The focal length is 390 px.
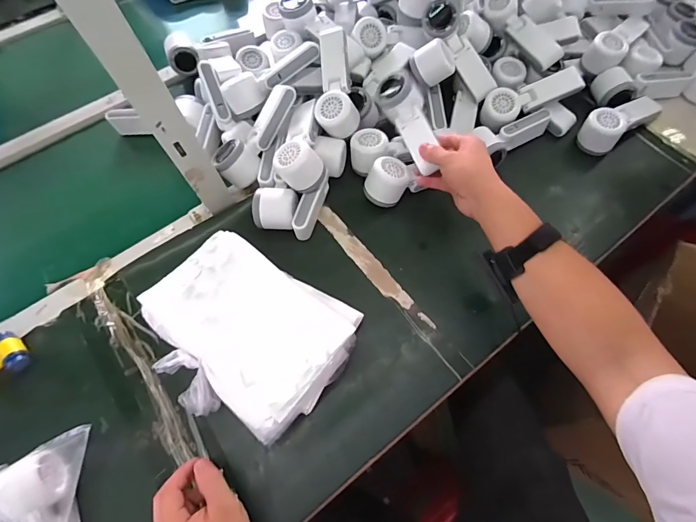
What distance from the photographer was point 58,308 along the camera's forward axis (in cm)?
57.3

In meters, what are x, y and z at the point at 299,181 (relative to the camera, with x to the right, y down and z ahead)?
(-0.066, -0.111, 0.549)

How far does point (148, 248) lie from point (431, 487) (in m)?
0.894

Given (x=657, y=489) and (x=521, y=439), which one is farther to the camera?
(x=521, y=439)

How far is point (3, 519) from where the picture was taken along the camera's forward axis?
1.343 ft

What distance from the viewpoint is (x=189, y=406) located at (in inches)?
19.13

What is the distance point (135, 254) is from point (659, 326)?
1205mm

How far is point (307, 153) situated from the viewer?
1.741ft

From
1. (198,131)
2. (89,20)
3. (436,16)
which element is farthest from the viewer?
(198,131)

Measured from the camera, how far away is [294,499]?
0.431 m

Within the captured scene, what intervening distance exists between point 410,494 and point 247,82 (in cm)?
103.1

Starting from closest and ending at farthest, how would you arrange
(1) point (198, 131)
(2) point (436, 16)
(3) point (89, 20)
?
(3) point (89, 20), (2) point (436, 16), (1) point (198, 131)

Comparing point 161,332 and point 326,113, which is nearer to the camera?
point 161,332

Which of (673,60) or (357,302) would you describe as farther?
(673,60)

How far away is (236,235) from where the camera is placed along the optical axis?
53.5 cm

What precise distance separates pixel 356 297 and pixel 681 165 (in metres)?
0.571

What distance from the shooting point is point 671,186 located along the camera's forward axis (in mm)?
585

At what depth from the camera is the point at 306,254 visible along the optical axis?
0.575 meters

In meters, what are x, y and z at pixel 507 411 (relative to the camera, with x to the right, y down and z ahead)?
(0.263, 0.248, 0.626)

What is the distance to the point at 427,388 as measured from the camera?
47.8 centimetres

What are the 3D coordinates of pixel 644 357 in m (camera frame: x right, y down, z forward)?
(0.265, 0.086, 0.330)

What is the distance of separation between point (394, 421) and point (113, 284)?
0.426 m

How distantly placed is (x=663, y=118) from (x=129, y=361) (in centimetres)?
98.6
